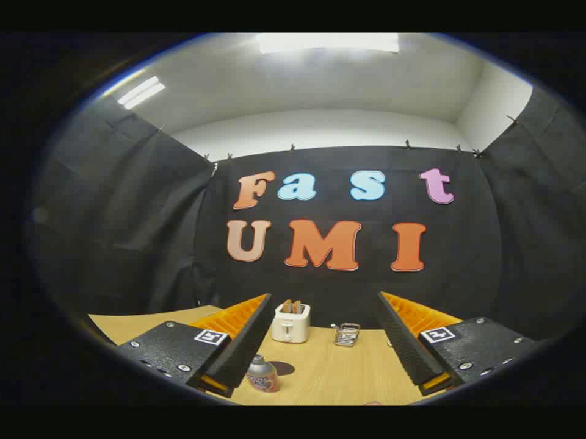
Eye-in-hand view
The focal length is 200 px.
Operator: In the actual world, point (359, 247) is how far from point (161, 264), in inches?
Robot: 43.4 inches.
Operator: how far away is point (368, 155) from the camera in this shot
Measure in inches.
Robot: 42.0 inches.
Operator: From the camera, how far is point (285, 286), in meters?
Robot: 0.990 meters.
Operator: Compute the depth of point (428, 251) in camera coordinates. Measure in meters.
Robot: 0.812 meters.
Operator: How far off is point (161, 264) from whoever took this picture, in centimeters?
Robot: 94.6 centimeters.
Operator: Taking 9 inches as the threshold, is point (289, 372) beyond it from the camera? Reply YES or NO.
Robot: YES.
